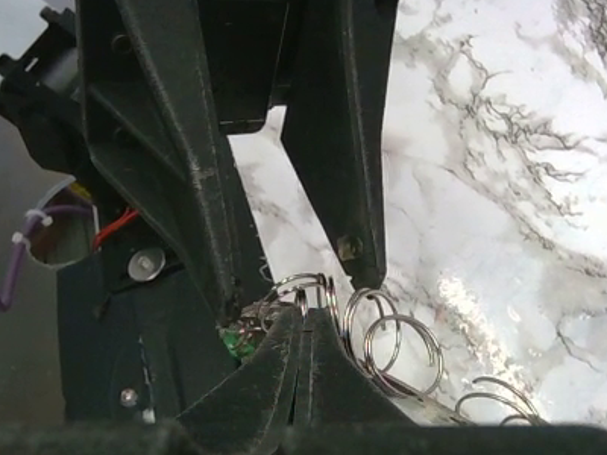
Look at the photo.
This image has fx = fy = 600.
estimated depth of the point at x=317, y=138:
17.8 centimeters
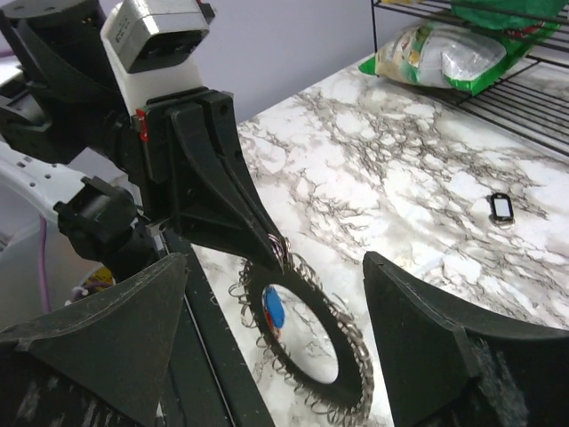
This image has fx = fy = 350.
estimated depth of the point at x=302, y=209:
52.1 centimeters
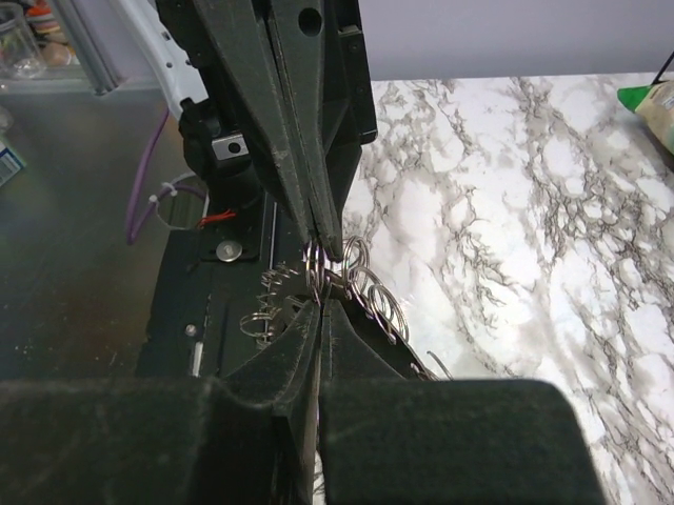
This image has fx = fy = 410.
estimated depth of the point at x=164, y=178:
55.6 centimeters
